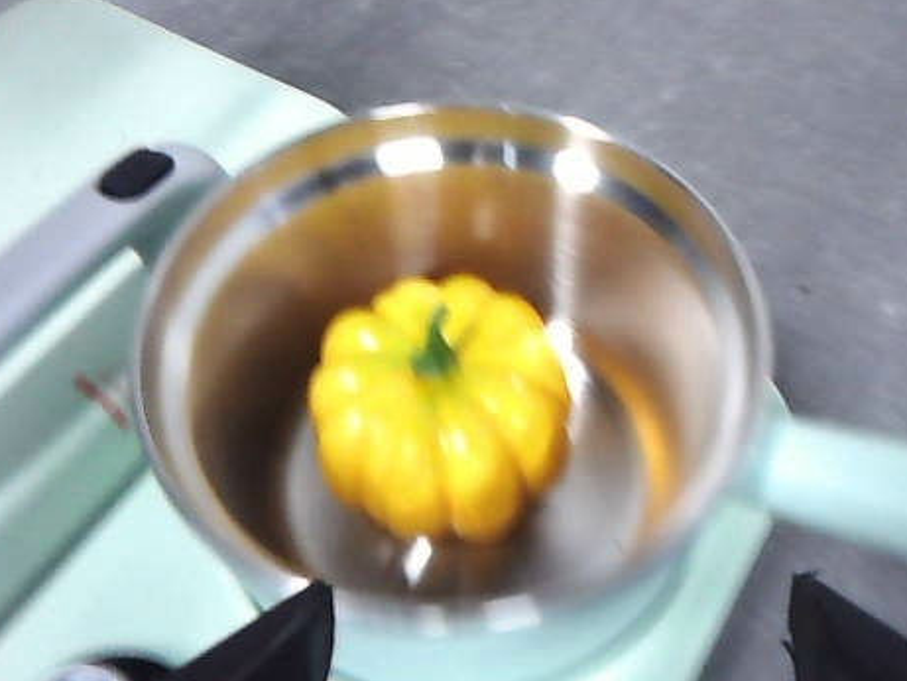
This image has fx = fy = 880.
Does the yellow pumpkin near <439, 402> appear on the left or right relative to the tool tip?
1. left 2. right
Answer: 1
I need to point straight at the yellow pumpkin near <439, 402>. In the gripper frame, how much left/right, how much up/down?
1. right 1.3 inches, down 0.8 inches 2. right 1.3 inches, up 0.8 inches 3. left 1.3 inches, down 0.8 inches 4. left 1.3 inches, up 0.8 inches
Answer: 3
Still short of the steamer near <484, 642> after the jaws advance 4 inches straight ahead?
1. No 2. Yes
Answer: 1
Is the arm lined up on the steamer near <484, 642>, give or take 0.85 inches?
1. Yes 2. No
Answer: 2
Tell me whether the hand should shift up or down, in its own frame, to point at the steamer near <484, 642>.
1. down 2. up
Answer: 1
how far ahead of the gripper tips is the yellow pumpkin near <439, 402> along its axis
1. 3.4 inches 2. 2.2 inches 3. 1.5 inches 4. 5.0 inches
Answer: 4
